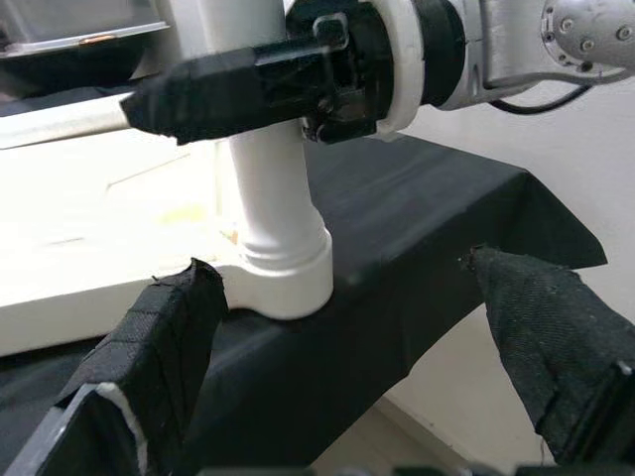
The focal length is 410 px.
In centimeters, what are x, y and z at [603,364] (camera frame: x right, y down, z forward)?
(4.5, 1.9, 6.2)

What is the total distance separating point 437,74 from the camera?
171mm

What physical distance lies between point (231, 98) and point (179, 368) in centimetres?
10.3

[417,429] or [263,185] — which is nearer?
[263,185]

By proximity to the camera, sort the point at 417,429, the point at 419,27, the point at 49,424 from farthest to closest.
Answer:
the point at 417,429, the point at 419,27, the point at 49,424

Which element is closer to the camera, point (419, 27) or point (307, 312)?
point (419, 27)

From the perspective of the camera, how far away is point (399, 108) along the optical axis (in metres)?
0.172

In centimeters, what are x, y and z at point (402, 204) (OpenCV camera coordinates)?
(7.3, -3.2, 34.5)

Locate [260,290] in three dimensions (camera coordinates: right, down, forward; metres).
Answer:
(-0.034, 0.028, 0.237)

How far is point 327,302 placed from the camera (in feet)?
0.846

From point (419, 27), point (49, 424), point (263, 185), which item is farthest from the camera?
point (263, 185)

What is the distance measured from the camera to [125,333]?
0.069m

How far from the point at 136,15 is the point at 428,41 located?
90.9cm

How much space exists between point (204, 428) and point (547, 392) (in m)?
0.193

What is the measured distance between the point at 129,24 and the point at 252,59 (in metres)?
0.897

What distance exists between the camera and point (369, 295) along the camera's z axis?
27.1cm

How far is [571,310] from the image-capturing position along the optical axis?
0.070 metres

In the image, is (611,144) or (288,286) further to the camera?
(611,144)

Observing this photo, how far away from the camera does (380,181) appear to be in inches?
15.12

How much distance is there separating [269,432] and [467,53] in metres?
0.236

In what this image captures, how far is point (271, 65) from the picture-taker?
0.144m

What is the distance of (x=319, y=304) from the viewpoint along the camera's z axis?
25.0 cm
